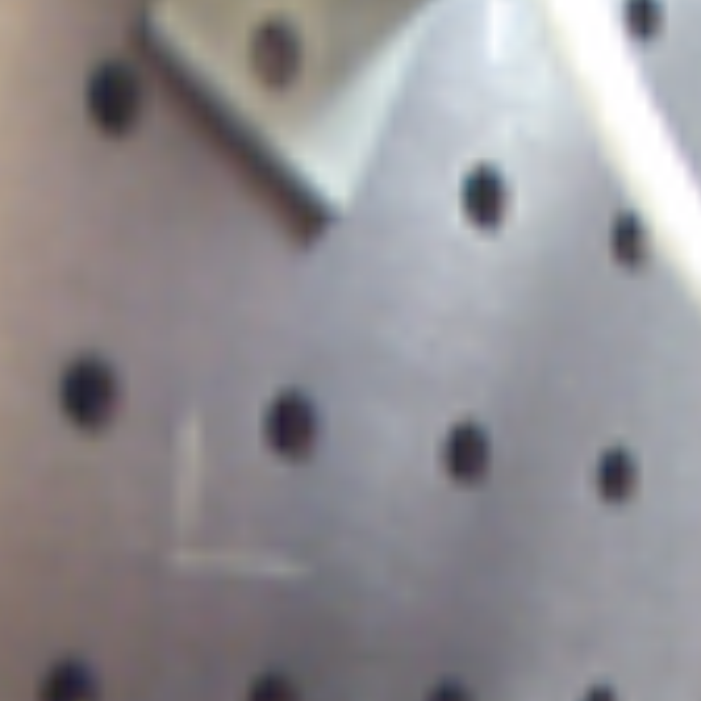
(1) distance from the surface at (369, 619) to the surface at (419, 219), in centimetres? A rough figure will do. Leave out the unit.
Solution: 4
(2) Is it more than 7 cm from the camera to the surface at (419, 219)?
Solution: Yes.
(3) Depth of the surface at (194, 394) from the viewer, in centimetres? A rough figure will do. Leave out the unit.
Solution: 14
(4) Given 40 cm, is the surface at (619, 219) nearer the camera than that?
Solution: Yes.
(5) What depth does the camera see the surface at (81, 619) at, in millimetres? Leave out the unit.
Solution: 138
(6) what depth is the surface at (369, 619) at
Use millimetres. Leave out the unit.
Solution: 155
